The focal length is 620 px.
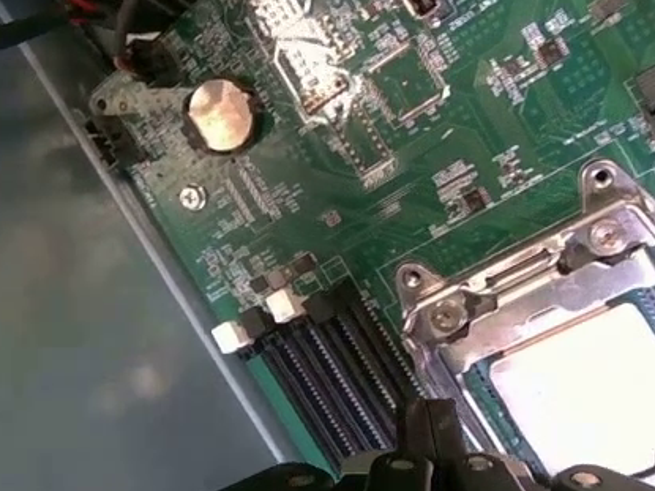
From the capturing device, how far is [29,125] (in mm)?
179

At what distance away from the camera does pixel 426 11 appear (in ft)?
0.465

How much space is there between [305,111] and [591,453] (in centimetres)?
12.0

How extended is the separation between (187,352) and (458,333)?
0.262 ft

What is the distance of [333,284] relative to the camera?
0.580 feet

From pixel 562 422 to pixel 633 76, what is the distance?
89 mm

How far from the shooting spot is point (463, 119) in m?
0.157

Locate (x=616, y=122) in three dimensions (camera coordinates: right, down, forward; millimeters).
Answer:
(70, -30, 144)

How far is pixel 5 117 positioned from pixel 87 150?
2.5 cm

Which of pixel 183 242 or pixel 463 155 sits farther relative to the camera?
pixel 183 242

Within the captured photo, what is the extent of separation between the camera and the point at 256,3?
169 millimetres

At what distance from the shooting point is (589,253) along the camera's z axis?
15.0cm

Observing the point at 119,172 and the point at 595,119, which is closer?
the point at 595,119

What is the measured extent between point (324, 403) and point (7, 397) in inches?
3.36

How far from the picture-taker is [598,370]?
153 millimetres

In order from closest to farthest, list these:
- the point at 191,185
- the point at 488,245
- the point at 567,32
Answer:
the point at 567,32
the point at 488,245
the point at 191,185

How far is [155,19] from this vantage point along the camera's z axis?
7.16 inches

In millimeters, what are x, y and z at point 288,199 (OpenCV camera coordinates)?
(-11, -13, 181)

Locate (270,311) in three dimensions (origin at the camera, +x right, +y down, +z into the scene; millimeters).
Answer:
(-15, 18, 175)

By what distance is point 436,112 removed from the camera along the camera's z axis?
159 mm

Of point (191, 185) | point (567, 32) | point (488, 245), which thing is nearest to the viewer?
point (567, 32)

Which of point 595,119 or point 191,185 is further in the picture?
point 191,185

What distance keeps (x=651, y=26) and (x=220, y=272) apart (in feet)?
0.448
